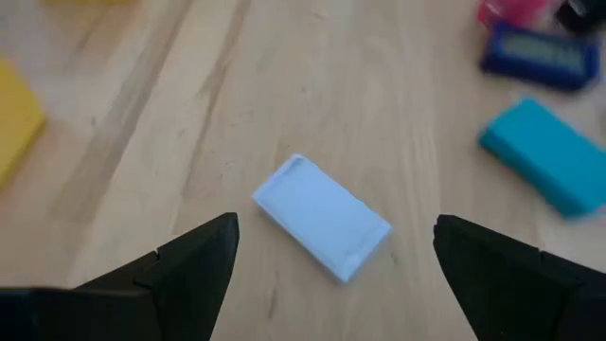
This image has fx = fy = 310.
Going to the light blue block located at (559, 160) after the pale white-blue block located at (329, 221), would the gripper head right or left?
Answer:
Right
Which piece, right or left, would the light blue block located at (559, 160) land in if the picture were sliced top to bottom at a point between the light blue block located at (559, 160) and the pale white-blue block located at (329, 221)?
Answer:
Right
